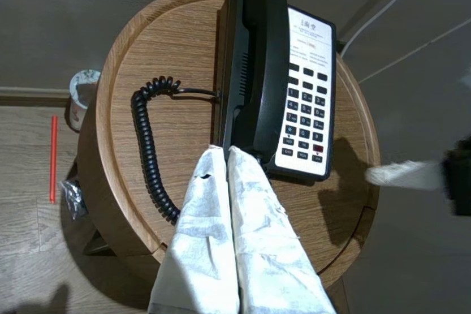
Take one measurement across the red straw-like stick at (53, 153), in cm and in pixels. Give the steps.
True size ≈ 23.1 cm
Endpoints: (52, 203), (55, 115)
Size in pixels = √((55 − 52)² + (203 − 115)²) = 88 px
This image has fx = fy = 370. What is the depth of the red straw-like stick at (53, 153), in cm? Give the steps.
Depth = focal length × true size ÷ size in pixels = 370 × 23.1 ÷ 88 = 97.1 cm
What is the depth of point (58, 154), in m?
0.942
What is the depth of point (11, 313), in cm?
81.8
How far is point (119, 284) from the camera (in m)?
0.928
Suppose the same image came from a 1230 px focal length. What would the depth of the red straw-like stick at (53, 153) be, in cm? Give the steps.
Depth = focal length × true size ÷ size in pixels = 1230 × 23.1 ÷ 88 = 322.9 cm
